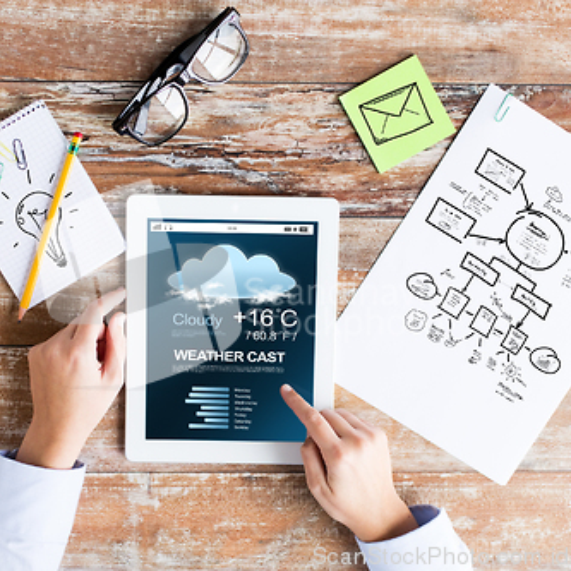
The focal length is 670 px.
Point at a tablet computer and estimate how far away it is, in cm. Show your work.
Location: (228, 326)
Edges: (204, 460), (249, 199)
Span in the image = sqrt((249 - 204)^2 + (460 - 199)^2) = 265 px
Physical span ≈ 23.8 cm
Distance from the camera = focal length * physical span / span in the image = 670 * 23.8 / 265 = 60.2 cm
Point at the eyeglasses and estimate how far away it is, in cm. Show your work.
Location: (177, 72)
Edges: (129, 134), (239, 14)
Span in the image = sqrt((239 - 129)^2 + (134 - 14)^2) = 163 px
Physical span ≈ 14.4 cm
Distance from the camera = focal length * physical span / span in the image = 670 * 14.4 / 163 = 59.2 cm
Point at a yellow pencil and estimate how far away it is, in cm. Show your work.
Location: (48, 225)
Edges: (19, 319), (78, 132)
Span in the image = sqrt((78 - 19)^2 + (319 - 132)^2) = 196 px
Physical span ≈ 17.3 cm
Distance from the camera = focal length * physical span / span in the image = 670 * 17.3 / 196 = 59.1 cm
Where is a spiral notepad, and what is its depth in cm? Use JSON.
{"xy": [24, 201], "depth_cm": 60.1}
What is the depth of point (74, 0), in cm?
60.2
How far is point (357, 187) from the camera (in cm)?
61.3
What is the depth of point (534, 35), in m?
0.608
